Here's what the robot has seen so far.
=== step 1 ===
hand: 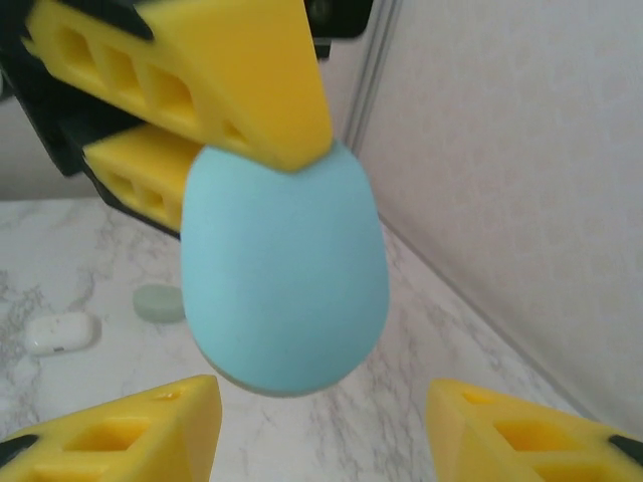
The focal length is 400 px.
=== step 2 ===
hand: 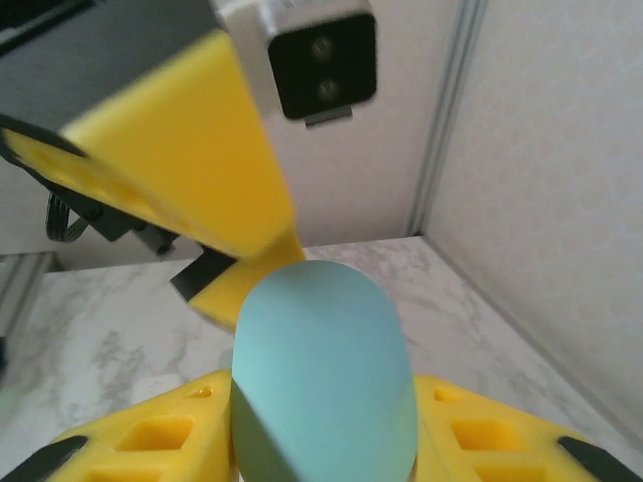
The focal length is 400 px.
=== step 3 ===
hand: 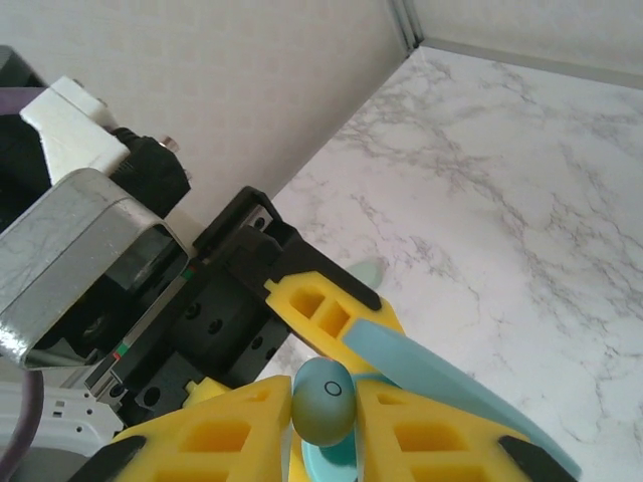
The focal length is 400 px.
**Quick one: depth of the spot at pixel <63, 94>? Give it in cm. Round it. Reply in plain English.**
In this image, the depth of the spot at pixel <63, 94> is roughly 10cm.

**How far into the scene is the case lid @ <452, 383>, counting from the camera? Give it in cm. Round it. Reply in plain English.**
The case lid @ <452, 383> appears at a camera distance of 8cm.

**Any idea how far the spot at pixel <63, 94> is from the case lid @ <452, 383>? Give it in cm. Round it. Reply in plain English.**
The direct distance between the spot at pixel <63, 94> and the case lid @ <452, 383> works out to 12cm.

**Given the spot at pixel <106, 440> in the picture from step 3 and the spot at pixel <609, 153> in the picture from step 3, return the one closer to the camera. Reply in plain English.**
Of the spot at pixel <106, 440> in the picture from step 3 and the spot at pixel <609, 153> in the picture from step 3, the shallower in depth is the spot at pixel <106, 440> in the picture from step 3.

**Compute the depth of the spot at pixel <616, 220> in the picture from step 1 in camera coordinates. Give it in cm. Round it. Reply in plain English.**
From where the picture was taken, the spot at pixel <616, 220> in the picture from step 1 is about 45cm away.

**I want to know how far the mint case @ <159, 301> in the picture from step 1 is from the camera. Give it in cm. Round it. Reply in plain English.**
The depth at the mint case @ <159, 301> in the picture from step 1 is 45cm.

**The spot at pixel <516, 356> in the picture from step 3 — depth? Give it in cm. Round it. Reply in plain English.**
The distance from the camera to the spot at pixel <516, 356> in the picture from step 3 comes out to 42cm.

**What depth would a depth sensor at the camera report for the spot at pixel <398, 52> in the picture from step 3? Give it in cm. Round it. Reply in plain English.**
The spot at pixel <398, 52> in the picture from step 3 has a depth from the camera of 84cm.

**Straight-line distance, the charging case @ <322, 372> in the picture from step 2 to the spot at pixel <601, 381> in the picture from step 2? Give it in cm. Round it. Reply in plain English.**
The distance from the charging case @ <322, 372> in the picture from step 2 to the spot at pixel <601, 381> in the picture from step 2 is 62cm.

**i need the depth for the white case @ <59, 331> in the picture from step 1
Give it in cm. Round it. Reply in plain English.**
By my estimate, the white case @ <59, 331> in the picture from step 1 is 40cm from the camera.

